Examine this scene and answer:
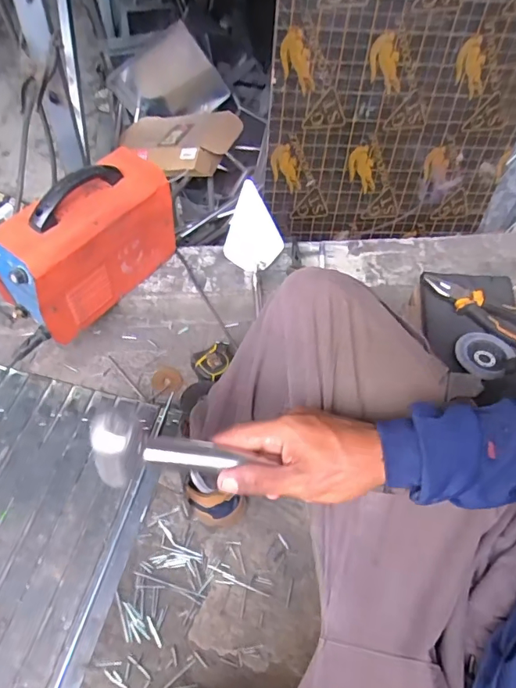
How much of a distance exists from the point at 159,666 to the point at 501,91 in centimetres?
123.9

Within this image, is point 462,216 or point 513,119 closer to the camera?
point 513,119

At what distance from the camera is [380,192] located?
1.12 m

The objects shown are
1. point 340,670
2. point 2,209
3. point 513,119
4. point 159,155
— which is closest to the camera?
point 340,670

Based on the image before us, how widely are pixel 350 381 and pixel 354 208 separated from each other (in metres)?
0.79

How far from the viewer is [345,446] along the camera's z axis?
349 millimetres

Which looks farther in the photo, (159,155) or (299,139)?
(159,155)

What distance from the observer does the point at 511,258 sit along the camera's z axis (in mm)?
1100

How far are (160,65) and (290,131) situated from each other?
2.418 feet

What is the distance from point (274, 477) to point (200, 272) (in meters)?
0.71

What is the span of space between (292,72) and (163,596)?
0.98 m

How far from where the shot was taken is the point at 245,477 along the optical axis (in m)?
0.35

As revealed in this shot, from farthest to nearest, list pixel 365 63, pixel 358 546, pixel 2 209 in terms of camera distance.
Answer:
pixel 2 209 > pixel 365 63 > pixel 358 546

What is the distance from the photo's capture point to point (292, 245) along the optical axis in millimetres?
1046

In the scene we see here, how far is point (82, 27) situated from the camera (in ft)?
6.86

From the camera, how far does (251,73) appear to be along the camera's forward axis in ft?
5.09

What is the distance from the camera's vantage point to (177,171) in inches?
53.48

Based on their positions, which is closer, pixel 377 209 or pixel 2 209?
pixel 377 209

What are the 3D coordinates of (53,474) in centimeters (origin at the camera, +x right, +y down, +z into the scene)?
(-20.2, 12.9, 44.4)

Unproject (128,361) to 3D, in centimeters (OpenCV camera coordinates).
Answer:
(-28.0, 3.9, 99.1)

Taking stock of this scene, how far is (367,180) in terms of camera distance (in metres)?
1.10

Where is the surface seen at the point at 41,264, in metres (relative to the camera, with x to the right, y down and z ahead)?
(-0.341, -0.124, 0.722)

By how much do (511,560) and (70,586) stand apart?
0.37 meters
